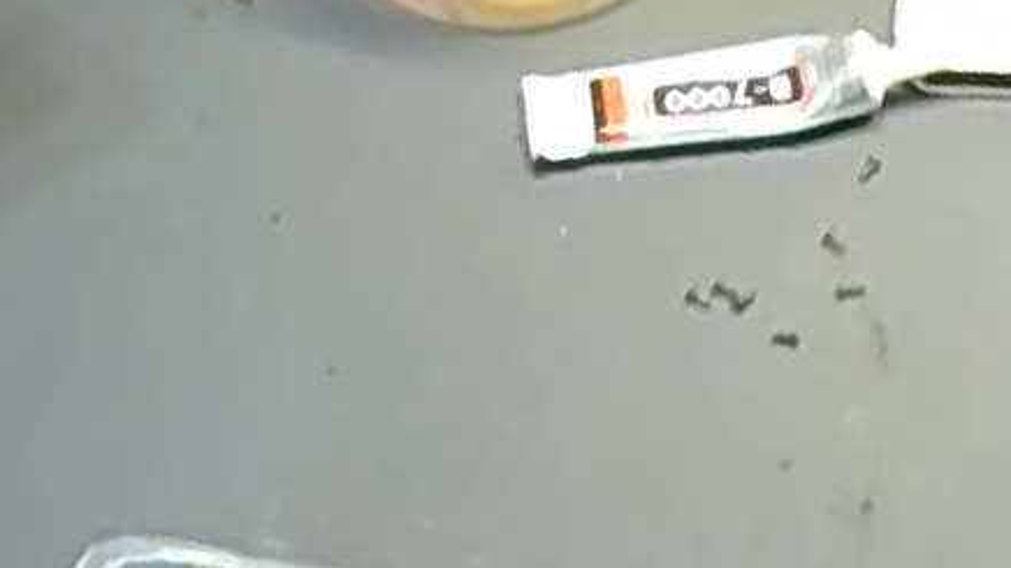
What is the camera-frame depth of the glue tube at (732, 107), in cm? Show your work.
Edges: (523, 128), (896, 69)
True size parallel to the image plane: about 6.1 cm
Size in the image = sqrt((896 - 523)^2 + (128 - 69)^2) = 378 px
Focal length: about 1680 px
Distance = focal length * true size / size in the image = 1680 * 6.1 / 378 = 27.1 cm
